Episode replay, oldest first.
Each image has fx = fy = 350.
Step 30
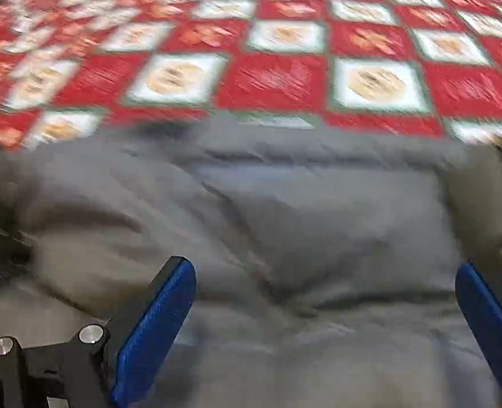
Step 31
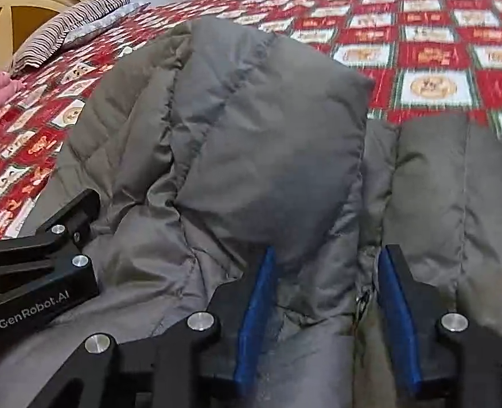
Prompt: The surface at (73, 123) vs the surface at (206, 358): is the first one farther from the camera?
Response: Yes.

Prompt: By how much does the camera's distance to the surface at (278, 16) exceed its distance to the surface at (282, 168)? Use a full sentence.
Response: The camera's distance to the surface at (278, 16) is greater than its distance to the surface at (282, 168) by 56.3 centimetres.

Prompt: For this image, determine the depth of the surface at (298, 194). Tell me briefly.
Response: The surface at (298, 194) is at a depth of 12.1 centimetres.

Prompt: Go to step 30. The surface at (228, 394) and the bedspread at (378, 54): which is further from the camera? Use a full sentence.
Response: Between the surface at (228, 394) and the bedspread at (378, 54), the one lying at greater depth is the bedspread at (378, 54).

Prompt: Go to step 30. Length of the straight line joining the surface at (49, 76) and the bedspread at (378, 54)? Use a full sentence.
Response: The real-world distance between the surface at (49, 76) and the bedspread at (378, 54) is approximately 39.4 centimetres.

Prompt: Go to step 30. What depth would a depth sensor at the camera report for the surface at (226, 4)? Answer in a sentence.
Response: The distance from the camera to the surface at (226, 4) comes out to 45.9 centimetres.

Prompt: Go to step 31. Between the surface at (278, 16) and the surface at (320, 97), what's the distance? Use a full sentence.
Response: The surface at (278, 16) and the surface at (320, 97) are 66.7 centimetres apart.

